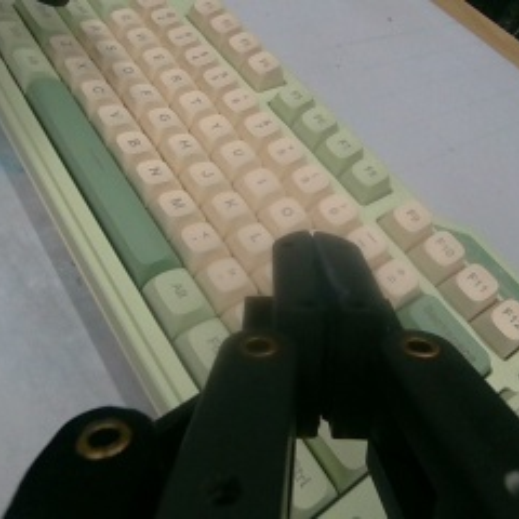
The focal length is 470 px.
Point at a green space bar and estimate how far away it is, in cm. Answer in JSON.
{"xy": [139, 243], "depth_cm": 17.2}
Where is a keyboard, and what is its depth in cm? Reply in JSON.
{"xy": [193, 156], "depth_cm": 20.3}
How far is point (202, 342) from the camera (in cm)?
15.4
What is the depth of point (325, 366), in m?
0.08
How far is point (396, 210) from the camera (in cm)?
20.0
